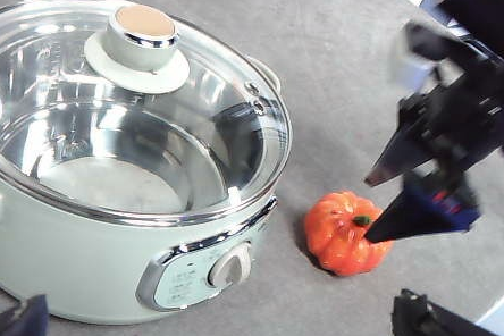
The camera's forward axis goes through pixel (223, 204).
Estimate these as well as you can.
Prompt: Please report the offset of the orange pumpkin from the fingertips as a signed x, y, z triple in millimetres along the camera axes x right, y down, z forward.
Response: 110, -12, 349

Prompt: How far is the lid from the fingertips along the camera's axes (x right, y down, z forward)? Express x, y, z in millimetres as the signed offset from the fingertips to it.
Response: -108, -117, 332

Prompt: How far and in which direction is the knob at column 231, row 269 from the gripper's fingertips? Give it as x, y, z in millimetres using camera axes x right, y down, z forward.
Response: 6, 18, 225

